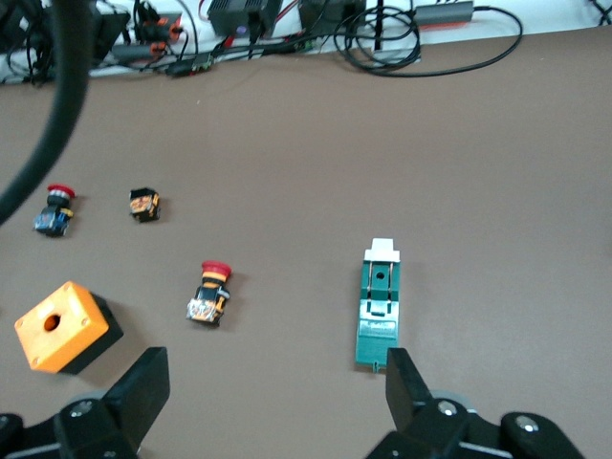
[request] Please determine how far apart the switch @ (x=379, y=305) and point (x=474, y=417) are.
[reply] 29.8 cm
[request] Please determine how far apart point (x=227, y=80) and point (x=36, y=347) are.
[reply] 50.8 cm
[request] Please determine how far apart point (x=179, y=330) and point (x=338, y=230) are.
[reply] 23.8 cm
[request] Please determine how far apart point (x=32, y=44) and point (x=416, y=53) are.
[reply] 82.3 cm
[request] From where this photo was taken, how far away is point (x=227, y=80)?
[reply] 67.3 cm
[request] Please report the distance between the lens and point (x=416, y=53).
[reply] 61.2 cm
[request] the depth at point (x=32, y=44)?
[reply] 81.3 cm
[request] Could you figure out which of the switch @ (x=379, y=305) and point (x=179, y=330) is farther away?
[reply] point (x=179, y=330)
